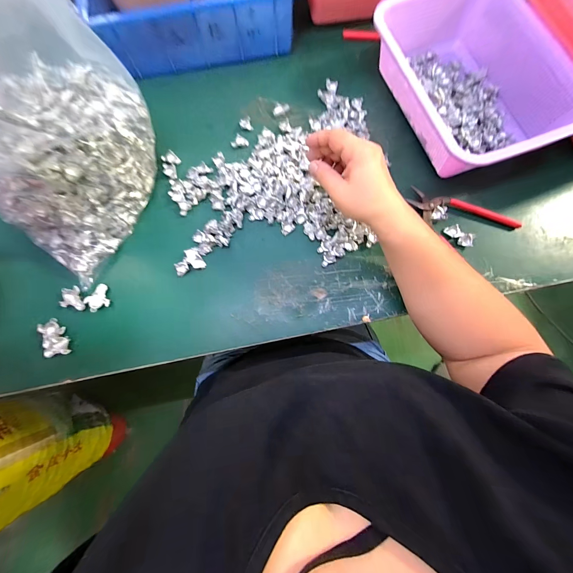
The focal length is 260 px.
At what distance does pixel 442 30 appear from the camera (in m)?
0.386

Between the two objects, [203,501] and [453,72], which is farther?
[453,72]

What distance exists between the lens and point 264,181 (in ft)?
1.160

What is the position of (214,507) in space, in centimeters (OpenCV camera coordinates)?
(-4.2, 13.0, 15.3)

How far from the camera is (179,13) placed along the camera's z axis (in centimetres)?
34.6

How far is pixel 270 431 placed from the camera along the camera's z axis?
0.188 metres

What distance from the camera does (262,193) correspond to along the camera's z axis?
1.191 feet

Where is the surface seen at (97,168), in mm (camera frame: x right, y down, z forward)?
(-210, -131, 288)

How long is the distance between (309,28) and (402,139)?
25.9cm

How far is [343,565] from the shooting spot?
0.466ft

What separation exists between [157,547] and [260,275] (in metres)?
0.262

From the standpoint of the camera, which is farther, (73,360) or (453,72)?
(453,72)

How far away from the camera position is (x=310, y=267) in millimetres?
346

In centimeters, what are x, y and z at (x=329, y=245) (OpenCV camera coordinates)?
(5.6, -5.4, 34.3)

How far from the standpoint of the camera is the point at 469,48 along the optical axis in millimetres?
390

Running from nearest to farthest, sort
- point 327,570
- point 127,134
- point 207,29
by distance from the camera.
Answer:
1. point 327,570
2. point 127,134
3. point 207,29

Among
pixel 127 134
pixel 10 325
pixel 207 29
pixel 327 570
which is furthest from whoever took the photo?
pixel 207 29

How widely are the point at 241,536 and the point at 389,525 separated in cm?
8.5

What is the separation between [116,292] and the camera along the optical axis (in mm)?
344

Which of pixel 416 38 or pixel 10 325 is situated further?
pixel 416 38

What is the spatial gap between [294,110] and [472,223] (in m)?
0.304

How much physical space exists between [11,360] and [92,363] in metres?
0.100

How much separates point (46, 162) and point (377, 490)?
1.321ft
